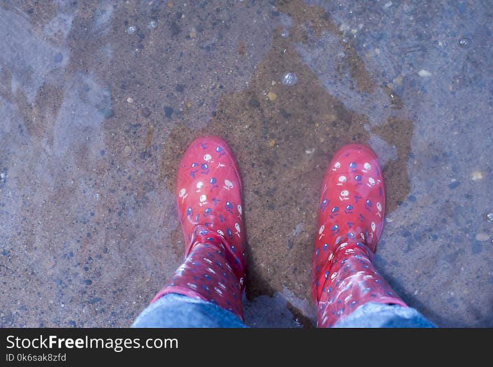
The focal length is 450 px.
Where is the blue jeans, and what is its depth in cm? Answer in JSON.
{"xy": [223, 318], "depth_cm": 54.4}
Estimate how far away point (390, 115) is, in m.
0.776
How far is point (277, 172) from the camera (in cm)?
78.4
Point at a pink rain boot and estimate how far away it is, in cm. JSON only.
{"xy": [210, 227], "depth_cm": 75.2}
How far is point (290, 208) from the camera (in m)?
0.784
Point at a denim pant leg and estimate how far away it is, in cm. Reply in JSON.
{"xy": [185, 314], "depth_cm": 52.5}
